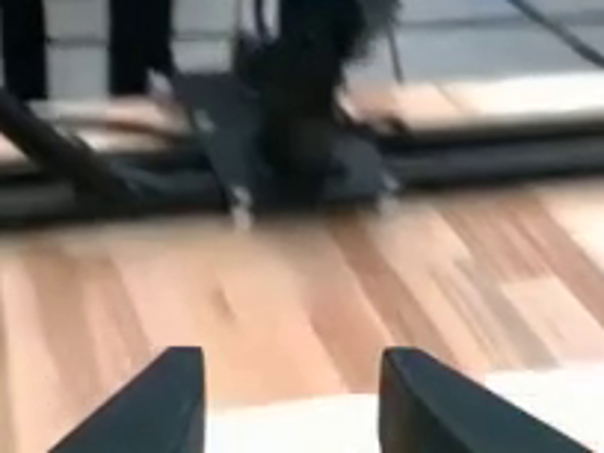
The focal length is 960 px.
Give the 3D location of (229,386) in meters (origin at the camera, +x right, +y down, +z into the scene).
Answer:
(-0.041, 0.087, 0.523)

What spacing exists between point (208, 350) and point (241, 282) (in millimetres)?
69

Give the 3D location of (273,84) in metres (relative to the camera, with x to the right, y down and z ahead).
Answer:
(-0.021, -0.095, 0.649)

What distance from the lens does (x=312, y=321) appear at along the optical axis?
1.897 ft

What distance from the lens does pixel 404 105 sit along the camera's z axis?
808 millimetres

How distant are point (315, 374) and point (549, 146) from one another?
1.079 ft

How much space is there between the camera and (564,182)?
753 mm

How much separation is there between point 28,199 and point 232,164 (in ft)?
0.47

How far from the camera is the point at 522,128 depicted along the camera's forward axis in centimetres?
78.8

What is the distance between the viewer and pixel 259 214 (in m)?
0.66

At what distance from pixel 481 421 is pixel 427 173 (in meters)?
0.63

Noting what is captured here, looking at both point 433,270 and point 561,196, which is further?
point 561,196

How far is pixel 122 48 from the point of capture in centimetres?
103.5

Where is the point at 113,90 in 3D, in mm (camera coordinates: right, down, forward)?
(-211, -151, 1055)

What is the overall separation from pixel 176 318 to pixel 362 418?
26.4cm

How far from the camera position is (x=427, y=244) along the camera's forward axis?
66.0cm

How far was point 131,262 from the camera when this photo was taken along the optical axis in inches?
23.84

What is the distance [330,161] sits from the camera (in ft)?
2.23

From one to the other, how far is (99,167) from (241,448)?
355 mm
